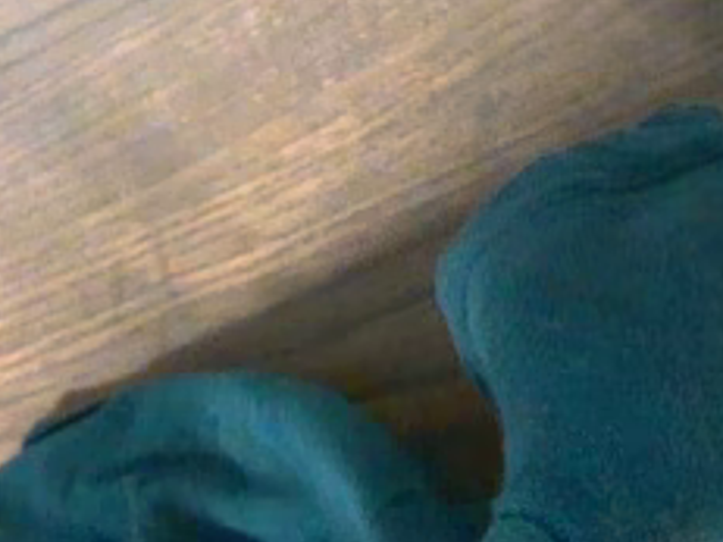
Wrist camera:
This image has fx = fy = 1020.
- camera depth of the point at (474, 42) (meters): 0.36
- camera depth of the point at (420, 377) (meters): 0.36
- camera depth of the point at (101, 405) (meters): 0.41
